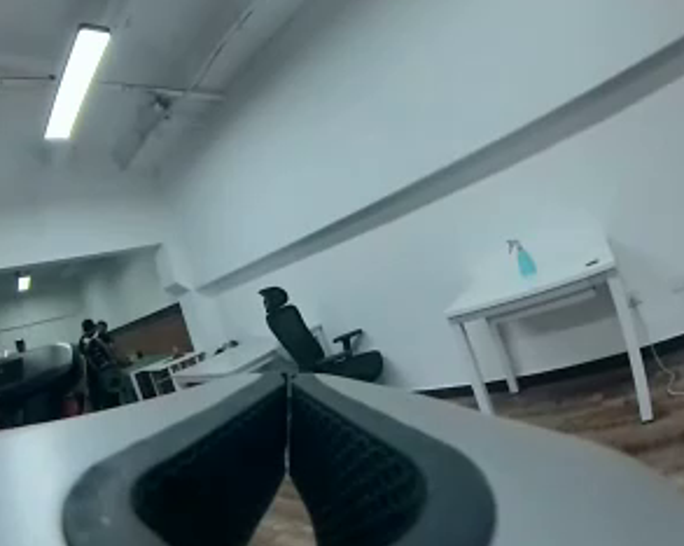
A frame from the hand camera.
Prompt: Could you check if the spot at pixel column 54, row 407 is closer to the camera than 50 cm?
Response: Yes.

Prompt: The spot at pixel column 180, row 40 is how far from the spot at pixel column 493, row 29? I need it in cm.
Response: 225 cm.

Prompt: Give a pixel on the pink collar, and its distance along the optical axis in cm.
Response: Not in this picture.

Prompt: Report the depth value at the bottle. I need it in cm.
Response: 173 cm.

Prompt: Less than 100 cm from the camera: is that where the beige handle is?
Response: No beige handle in this image.

